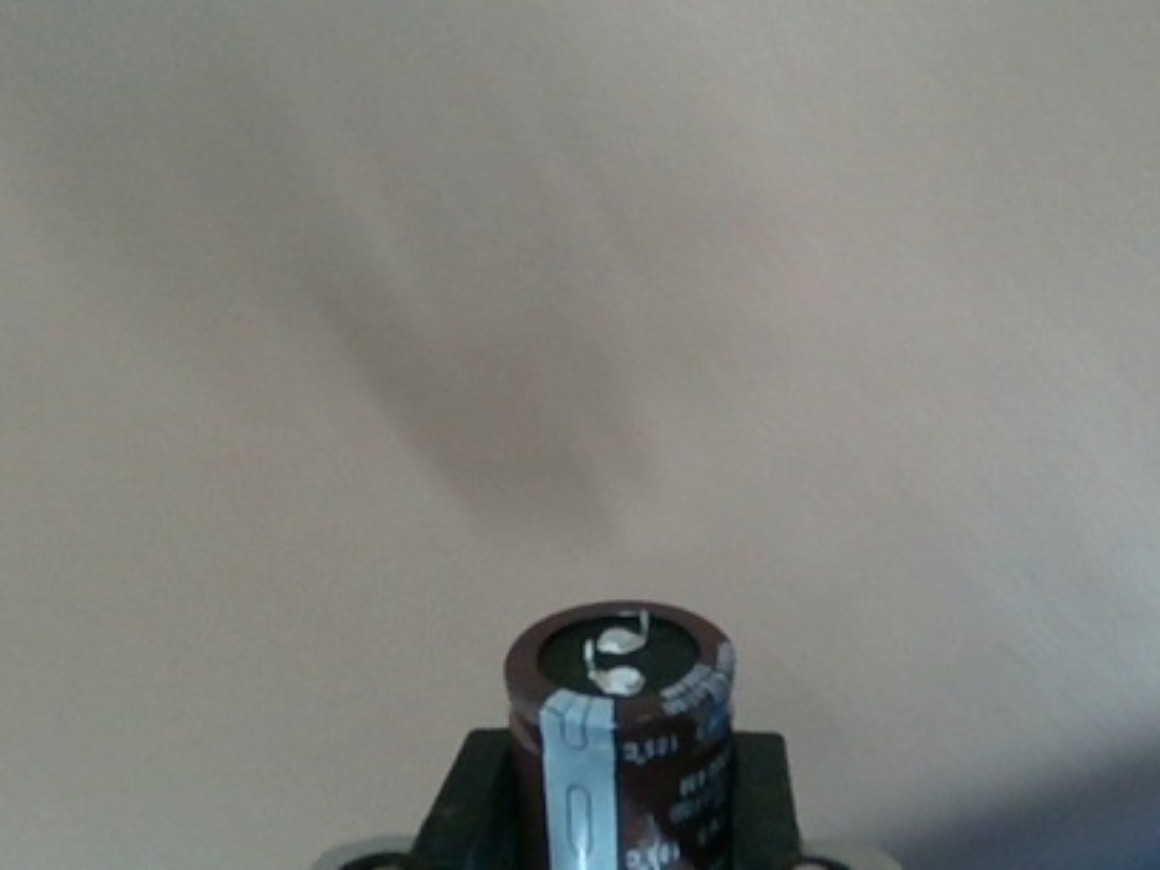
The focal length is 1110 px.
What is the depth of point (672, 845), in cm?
14.0
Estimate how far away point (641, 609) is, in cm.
15.5
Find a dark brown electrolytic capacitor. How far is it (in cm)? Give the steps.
Position in the image: (621, 791)
Edge pixels: (523, 814), (733, 794)
Span in pixels = √((733 − 523)² + (814 − 794)²) = 211 px
Physical span ≈ 2.8 cm
Distance = focal length × physical span / span in pixels = 1110 × 2.8 / 211 = 14.7 cm
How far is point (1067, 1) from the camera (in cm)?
20.1
